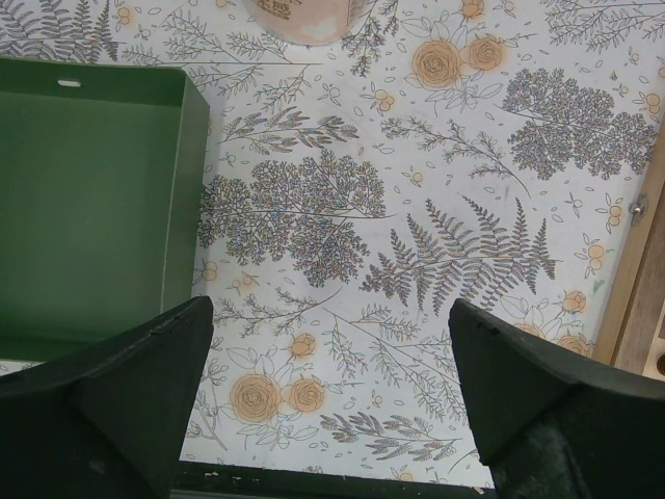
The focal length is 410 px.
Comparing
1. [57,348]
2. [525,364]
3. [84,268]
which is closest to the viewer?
[525,364]

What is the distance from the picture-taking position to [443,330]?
1.050ft

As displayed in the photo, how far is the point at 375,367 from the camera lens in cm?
31.9

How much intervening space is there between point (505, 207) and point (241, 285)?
0.716 feet

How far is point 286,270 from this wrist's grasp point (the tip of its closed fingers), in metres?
0.173

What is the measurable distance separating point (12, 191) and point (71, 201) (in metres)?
0.046

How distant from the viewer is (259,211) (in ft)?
1.047

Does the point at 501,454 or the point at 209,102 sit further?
the point at 209,102

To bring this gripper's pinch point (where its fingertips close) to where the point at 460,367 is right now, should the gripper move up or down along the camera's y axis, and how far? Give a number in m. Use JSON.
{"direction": "down", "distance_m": 0.018}

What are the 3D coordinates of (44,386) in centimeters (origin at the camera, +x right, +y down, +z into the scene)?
(-4.8, 2.2, 6.7)

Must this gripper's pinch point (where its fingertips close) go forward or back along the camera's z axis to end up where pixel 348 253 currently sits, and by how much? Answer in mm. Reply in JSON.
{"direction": "forward", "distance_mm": 170}

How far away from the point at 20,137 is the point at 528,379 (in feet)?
1.268

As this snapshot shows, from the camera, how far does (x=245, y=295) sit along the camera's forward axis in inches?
12.53

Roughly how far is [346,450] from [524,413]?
26.1cm

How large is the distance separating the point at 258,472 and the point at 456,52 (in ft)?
1.215

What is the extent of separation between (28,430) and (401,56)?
1.100 ft

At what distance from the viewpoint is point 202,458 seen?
1.038ft

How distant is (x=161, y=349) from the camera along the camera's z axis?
107mm

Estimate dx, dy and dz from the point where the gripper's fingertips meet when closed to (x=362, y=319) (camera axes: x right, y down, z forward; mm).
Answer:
(24, 33, 170)

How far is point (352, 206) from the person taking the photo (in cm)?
32.0

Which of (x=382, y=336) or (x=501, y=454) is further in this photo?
(x=382, y=336)

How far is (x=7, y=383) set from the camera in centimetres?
7.0

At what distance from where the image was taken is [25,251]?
1.029ft

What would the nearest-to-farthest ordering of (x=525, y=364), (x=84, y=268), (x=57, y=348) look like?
(x=525, y=364), (x=57, y=348), (x=84, y=268)

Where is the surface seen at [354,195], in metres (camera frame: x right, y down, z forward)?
(0.016, -0.045, 0.320)

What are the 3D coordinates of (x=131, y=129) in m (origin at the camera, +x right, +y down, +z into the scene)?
(-0.160, -0.098, 0.317)

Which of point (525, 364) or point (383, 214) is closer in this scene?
point (525, 364)
